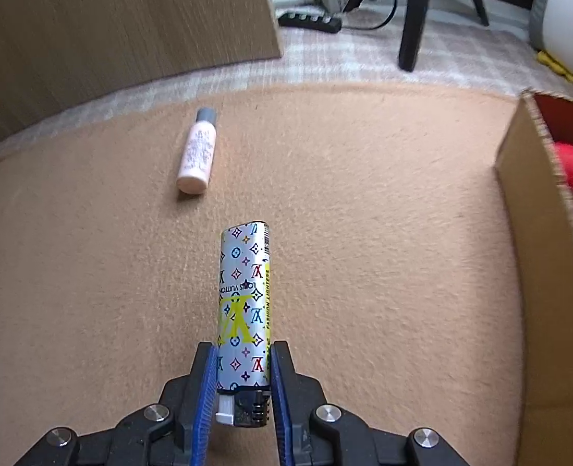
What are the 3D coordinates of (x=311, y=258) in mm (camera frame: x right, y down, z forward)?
(13, 13, 172)

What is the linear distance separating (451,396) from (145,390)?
0.162 metres

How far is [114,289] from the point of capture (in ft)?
0.604

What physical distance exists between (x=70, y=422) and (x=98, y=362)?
49 millimetres

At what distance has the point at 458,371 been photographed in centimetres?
13.1

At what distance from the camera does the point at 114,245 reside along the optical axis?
20.1 centimetres

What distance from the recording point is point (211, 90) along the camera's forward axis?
0.269 metres

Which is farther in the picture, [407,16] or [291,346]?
[407,16]

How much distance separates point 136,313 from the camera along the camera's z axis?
0.174 meters

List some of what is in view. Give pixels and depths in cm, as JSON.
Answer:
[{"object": "patterned lighter", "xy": [245, 309], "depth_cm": 10.9}]

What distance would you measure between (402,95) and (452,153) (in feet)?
0.211

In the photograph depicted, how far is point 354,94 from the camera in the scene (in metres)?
0.229

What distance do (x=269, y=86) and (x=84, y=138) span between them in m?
0.196

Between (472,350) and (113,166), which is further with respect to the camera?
(113,166)

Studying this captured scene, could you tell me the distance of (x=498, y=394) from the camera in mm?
121

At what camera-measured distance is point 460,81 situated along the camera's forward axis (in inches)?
8.99

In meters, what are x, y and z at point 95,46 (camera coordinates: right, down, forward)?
(-0.195, -0.212, 0.262)

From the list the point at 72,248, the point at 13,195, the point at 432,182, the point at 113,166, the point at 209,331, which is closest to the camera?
the point at 209,331
